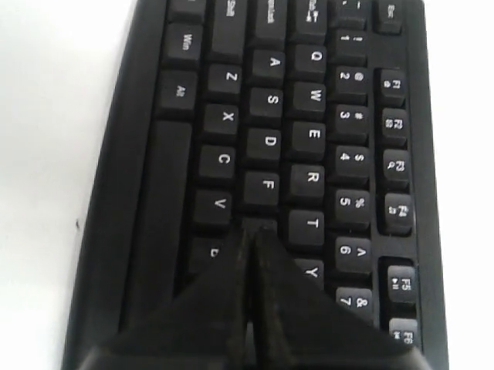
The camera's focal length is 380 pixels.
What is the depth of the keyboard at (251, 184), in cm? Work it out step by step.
Real size ≈ 14.6 cm
Edges: (94, 184), (434, 184)
Size in the image = 434 - 94 = 340 px
Depth = focal length · real size / size in the image = 380 · 14.6 / 340 = 16.3 cm
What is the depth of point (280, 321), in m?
0.066
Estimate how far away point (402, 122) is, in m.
0.170
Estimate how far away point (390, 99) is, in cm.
17.3
